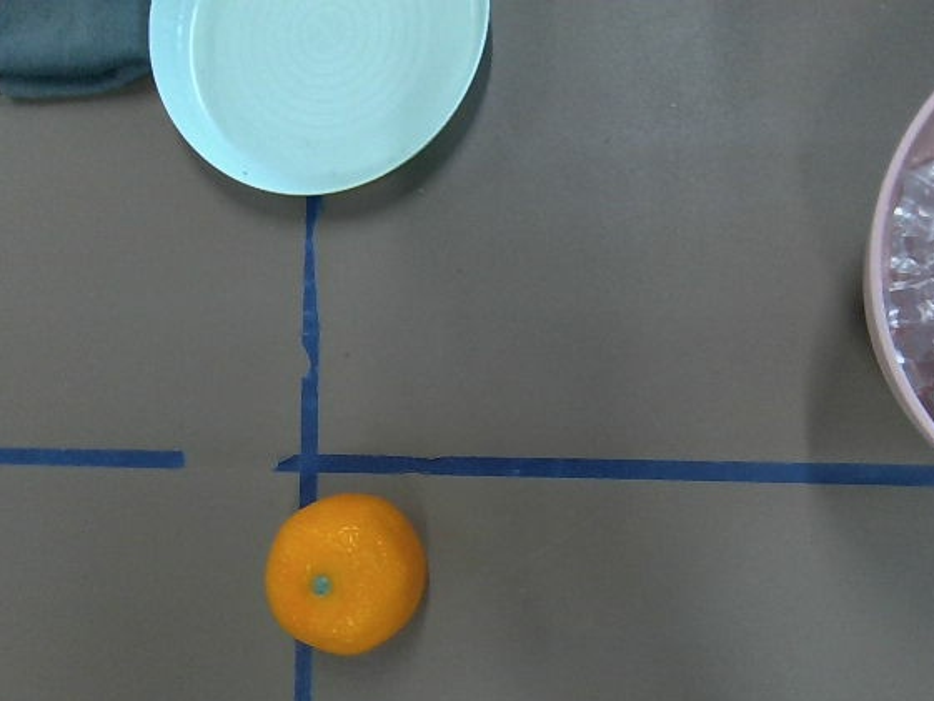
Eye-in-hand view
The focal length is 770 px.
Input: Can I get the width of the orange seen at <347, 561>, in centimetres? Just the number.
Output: 7.5
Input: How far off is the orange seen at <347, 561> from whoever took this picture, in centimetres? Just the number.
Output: 34.9
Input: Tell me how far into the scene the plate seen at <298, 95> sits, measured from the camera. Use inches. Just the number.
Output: 16.3
